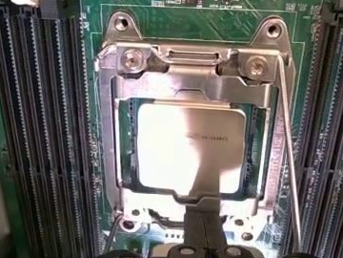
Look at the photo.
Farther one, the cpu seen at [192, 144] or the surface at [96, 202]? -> The surface at [96, 202].
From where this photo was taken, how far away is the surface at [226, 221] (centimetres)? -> ~17.0 cm.
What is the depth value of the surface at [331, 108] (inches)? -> ~5.6 in.
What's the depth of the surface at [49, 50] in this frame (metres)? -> ~0.146 m.
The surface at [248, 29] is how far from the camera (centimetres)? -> ~13.7 cm.
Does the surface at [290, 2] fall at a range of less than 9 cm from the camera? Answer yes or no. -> No.
